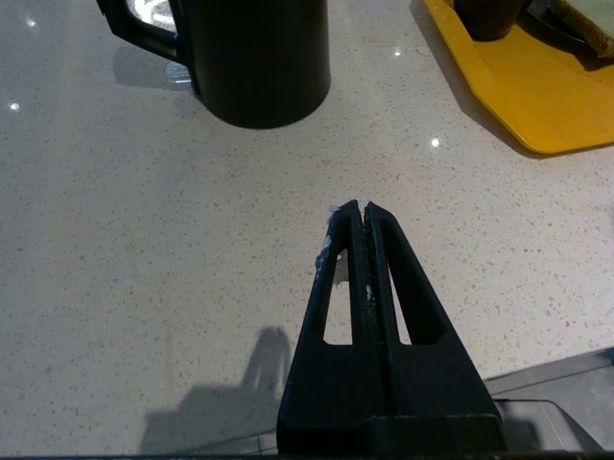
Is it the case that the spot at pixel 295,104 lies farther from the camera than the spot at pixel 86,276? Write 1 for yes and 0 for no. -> 1
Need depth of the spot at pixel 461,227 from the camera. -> 34.0 cm
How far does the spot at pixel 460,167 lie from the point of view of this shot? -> 37.0 cm
